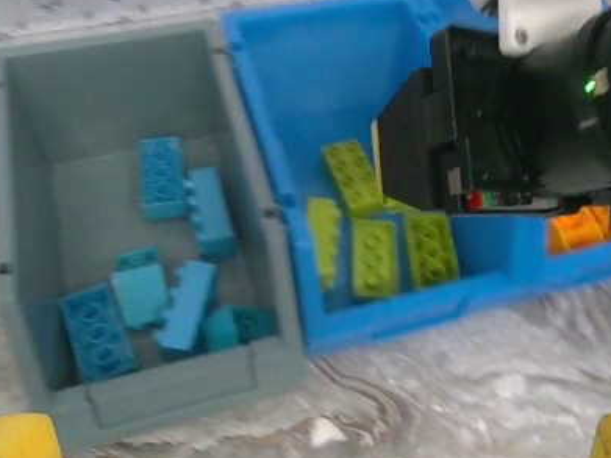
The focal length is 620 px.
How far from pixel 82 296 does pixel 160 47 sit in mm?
178

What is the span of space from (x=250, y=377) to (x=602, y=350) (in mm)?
260

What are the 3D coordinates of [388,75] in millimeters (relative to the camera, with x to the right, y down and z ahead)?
(70, -130, 517)

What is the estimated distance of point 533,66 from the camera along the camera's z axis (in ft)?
0.70

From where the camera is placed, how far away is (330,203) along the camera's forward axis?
449mm

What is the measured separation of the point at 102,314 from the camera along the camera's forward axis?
15.92 inches

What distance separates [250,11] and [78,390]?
280 mm

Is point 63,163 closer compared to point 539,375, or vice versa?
point 539,375

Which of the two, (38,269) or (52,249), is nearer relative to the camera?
(38,269)

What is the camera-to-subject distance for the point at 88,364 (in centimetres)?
38.8

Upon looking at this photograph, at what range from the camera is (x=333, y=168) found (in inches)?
19.17

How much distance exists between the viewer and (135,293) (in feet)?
1.33

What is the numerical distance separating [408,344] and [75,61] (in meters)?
0.30

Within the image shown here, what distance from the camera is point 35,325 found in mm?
336

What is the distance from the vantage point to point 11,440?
0.08 meters

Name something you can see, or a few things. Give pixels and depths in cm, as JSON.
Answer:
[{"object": "worktop", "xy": [435, 421], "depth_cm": 40.5}, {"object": "grey-blue bin", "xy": [42, 157], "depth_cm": 45.8}]

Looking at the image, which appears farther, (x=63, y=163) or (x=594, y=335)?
(x=63, y=163)

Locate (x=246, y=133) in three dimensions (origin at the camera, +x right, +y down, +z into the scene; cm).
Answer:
(-3.6, -5.9, 37.7)
